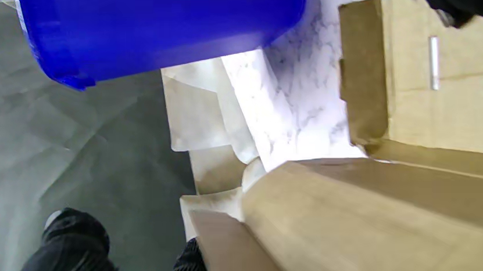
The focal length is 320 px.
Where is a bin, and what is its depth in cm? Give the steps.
Location: (136, 6)
Edges: (19, 13), (301, 13)
Size in pixels = 301 - 19 = 282 px
Real size: about 24.7 cm
Depth = focal length * real size / size in pixels = 320 * 24.7 / 282 = 28.0 cm
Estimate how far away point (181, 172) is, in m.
0.784
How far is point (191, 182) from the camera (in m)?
0.780
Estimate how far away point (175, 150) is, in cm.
79.6
